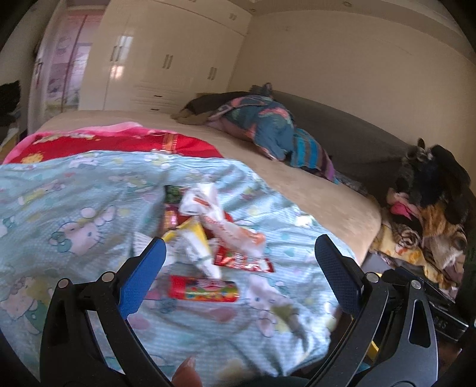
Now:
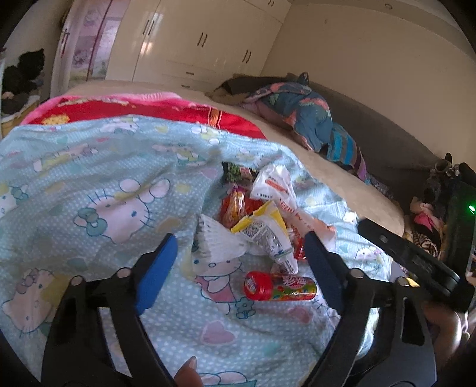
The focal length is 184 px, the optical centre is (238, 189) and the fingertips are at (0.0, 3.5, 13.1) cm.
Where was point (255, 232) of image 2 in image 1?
[177, 243]
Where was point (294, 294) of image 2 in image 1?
[210, 295]
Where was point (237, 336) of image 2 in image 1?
[151, 323]
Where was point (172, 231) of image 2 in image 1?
[114, 245]
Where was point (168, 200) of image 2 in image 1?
[114, 222]
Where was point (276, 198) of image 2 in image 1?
[201, 212]
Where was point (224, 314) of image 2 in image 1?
[147, 308]
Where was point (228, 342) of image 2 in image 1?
[146, 328]
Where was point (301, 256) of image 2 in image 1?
[227, 263]
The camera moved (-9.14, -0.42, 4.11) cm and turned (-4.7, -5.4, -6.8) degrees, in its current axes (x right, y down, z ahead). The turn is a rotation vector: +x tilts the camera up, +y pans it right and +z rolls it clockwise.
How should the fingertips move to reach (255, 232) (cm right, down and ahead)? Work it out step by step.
Match in image 1: (177, 243)
Lens distortion: too large to triangulate
Depth ≈ 21.3 cm
Right of the camera = (x − centre x) × depth ÷ focal length = (255 − 238) × 21.3 ÷ 184 = 2.0 cm
Down from the camera = (y − centre y) × depth ÷ focal length = (232 − 189) × 21.3 ÷ 184 = 5.0 cm
From the fingertips = (right, down, depth) − fingertips = (2.0, 5.0, 21.3) − (0.0, 3.5, 13.1) = (2.0, 1.5, 8.2) cm
Is that point where the fingertips would close? no
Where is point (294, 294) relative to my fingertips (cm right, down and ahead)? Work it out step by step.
Match in image 1: (210, 295)
Lens distortion: too large to triangulate
Depth ≈ 17.1 cm
Right of the camera ≈ 6.2 cm
Down from the camera ≈ 11.6 cm
From the fingertips = (right, down, depth) − fingertips = (6.2, 11.6, 17.1) − (0.0, 3.5, 13.1) = (6.2, 8.1, 4.0) cm
Is that point where the fingertips would close? no
